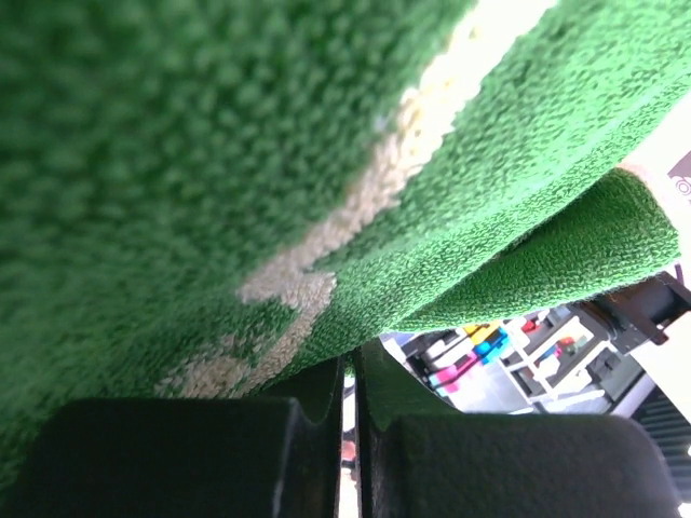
What is the distance between the camera and the point at (x=538, y=283)? (in m) Leave out the unit. -> 0.127
Compare the point at (x=208, y=498) with the point at (x=365, y=344): which one is closer to the camera? -> point at (x=208, y=498)
Which of the point at (x=632, y=248) or the point at (x=512, y=462) is the shorter distance from the camera? -> point at (x=512, y=462)
How far apart, point to point, are the point at (x=512, y=462) and the point at (x=598, y=246)? (in m) Leave out the unit. -> 0.112
Camera distance of the point at (x=275, y=458)? (in m) Leave out the unit. -> 0.032
